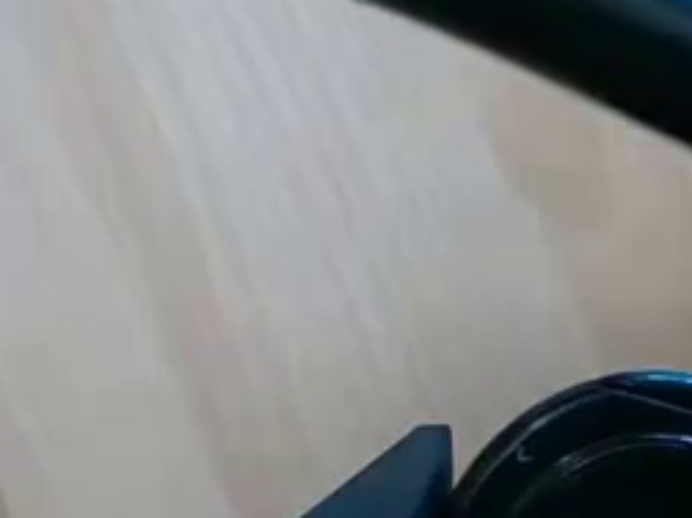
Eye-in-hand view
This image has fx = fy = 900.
**Question:** Camera-to-spot at column 20, row 508 range?
(1) 44.1 centimeters
(2) 9.5 centimeters
(3) 20.5 centimeters
**Answer:** (3) 20.5 centimeters

**Question:** How far does the camera sit from the spot at column 544, row 172?
(1) 20.1 centimeters
(2) 36.8 centimeters
(3) 11.0 centimeters
(4) 67.5 centimeters
**Answer:** (1) 20.1 centimeters

**Question:** What is the direct line distance between the spot at column 652, row 219 and the spot at column 544, row 172?
(1) 5.8 centimeters
(2) 2.7 centimeters
**Answer:** (2) 2.7 centimeters

**Question:** Is the spot at column 53, row 345 more distant from the camera than 9 centimeters?
(1) Yes
(2) No
**Answer:** (1) Yes

